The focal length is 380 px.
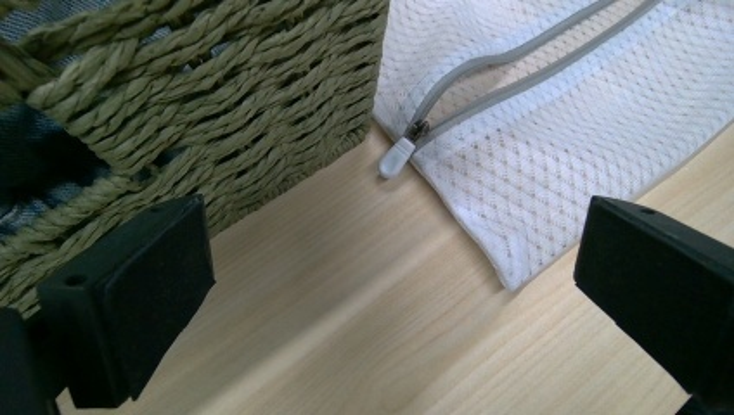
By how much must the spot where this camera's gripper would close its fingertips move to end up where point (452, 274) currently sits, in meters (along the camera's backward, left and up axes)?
(-0.048, -0.027, -0.021)

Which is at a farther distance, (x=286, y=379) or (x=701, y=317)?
(x=286, y=379)

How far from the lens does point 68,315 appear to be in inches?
2.16

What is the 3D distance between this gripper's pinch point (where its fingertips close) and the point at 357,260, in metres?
0.053

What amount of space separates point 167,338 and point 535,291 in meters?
0.143

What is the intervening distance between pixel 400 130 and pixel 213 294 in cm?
11.1

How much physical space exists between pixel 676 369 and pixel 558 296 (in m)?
0.097

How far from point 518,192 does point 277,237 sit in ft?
0.365

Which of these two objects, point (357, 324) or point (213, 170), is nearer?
point (213, 170)

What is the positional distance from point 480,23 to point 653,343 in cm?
18.4

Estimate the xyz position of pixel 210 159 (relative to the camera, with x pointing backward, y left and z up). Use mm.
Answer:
(-116, 48, 15)

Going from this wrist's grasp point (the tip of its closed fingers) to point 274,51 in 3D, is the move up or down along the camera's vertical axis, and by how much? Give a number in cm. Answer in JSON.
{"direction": "up", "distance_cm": 4.9}

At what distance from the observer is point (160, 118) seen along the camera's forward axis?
91 mm

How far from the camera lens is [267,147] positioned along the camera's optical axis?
0.431ft

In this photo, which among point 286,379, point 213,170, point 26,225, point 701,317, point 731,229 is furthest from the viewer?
point 731,229

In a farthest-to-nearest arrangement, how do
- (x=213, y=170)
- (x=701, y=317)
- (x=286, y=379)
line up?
(x=286, y=379) > (x=213, y=170) > (x=701, y=317)

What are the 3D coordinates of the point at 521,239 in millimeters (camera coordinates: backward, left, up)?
(-166, -69, -14)

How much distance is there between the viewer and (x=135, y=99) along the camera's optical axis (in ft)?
0.270

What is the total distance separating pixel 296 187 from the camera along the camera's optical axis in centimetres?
17.2

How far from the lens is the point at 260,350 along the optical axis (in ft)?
0.492

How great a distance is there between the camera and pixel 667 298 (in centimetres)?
6.8

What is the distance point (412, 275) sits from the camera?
0.529ft

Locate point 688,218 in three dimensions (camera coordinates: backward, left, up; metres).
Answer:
(-0.174, -0.150, -0.005)

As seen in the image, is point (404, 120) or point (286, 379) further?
point (404, 120)

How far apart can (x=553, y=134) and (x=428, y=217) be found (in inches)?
3.05

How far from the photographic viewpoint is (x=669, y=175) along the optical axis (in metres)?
0.180

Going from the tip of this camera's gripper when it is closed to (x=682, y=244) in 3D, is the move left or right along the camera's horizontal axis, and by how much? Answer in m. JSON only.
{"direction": "right", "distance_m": 0.046}
